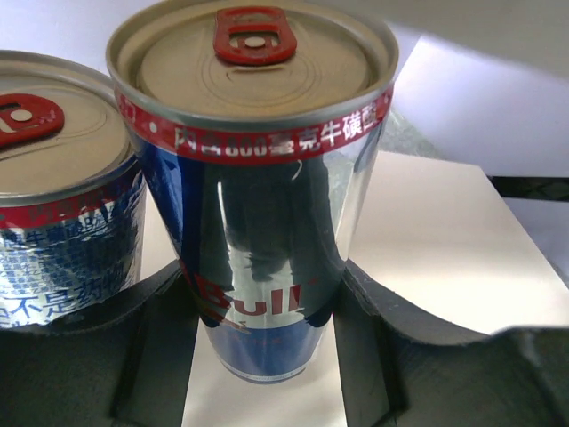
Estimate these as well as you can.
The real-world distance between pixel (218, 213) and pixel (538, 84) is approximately 0.45 meters.
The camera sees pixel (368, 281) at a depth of 0.11 meters.
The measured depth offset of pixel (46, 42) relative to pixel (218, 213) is 0.22 meters.
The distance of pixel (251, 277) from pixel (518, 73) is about 0.46 meters.
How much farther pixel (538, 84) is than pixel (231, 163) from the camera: 0.32 meters.
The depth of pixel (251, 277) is 0.09 meters.
